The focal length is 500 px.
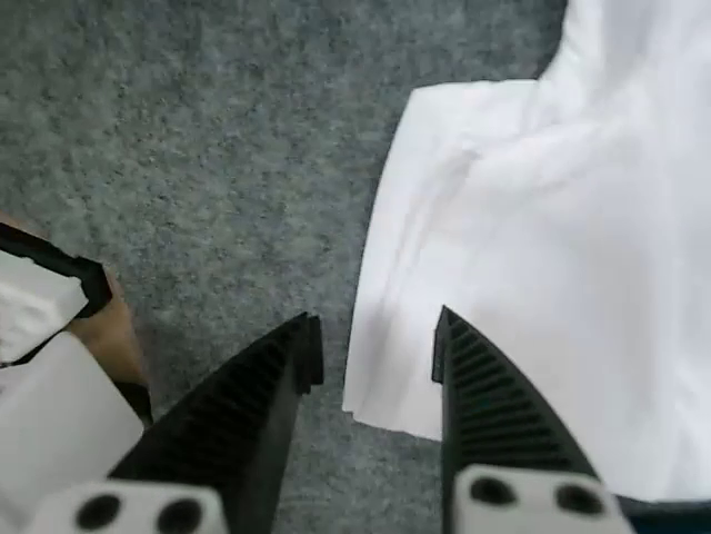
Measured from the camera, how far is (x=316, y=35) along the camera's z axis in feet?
0.418

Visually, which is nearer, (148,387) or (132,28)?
(132,28)

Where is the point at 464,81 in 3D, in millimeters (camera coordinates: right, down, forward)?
(30, -46, 130)

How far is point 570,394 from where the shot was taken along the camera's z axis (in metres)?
0.168

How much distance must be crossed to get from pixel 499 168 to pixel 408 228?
0.100 feet

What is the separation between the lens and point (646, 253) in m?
0.147

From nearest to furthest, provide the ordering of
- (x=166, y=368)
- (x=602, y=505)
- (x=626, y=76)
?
(x=602, y=505), (x=626, y=76), (x=166, y=368)

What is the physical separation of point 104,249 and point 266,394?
88 mm

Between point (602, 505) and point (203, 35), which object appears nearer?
point (602, 505)

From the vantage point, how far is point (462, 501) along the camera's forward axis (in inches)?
2.94

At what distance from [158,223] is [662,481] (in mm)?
191

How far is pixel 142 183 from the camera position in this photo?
149 millimetres

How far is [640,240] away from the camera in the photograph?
0.146m

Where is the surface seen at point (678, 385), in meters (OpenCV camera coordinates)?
(0.106, 0.040, 0.163)

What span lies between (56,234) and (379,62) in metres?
0.112

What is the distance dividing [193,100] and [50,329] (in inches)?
3.31

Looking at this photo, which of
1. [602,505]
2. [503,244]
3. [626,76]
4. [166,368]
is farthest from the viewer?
[166,368]

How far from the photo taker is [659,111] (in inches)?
5.07

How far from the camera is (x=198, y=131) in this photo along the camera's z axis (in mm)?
141

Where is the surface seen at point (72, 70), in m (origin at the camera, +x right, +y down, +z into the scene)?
(-0.074, -0.051, 0.136)

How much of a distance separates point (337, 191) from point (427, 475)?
12.1 cm

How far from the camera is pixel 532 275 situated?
0.505 feet

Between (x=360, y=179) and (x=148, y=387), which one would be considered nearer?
(x=360, y=179)
